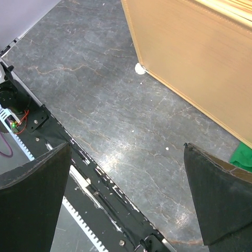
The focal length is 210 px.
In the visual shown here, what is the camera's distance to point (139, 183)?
0.49m

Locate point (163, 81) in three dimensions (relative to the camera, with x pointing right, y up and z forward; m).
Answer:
(0.099, 0.116, 0.529)

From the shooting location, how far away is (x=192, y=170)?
130mm

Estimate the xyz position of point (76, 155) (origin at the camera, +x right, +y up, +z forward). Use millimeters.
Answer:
(-131, -77, 545)

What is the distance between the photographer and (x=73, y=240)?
47.9 cm

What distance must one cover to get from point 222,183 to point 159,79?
48.4 cm

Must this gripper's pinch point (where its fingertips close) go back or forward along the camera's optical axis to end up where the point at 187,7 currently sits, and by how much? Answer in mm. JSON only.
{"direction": "forward", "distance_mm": 116}

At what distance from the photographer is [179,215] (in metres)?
0.45

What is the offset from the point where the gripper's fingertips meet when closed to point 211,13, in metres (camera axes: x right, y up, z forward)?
(0.103, 0.154, 0.095)

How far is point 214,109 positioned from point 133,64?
0.27 meters

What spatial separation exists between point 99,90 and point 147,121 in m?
0.17

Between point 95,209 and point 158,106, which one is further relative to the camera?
point 158,106

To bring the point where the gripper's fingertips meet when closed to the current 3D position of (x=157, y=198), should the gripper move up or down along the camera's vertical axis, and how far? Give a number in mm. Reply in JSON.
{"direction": "down", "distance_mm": 150}

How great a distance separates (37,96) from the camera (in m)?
0.63

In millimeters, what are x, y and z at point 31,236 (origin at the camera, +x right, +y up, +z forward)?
(-42, -49, 90)

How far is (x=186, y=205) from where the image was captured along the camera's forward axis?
0.46 metres

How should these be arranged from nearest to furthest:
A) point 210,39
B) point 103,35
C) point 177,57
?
1. point 210,39
2. point 177,57
3. point 103,35

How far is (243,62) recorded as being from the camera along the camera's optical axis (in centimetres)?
26.9

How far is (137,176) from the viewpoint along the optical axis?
49.6 centimetres

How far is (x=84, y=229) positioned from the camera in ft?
1.58

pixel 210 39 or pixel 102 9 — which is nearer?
pixel 210 39

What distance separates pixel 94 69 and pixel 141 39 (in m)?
0.22

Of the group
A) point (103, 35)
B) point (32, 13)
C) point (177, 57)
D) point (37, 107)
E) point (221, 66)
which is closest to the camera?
point (221, 66)

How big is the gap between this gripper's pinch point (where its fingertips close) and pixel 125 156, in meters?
0.37

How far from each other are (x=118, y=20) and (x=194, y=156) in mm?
642

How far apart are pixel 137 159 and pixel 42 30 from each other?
564mm
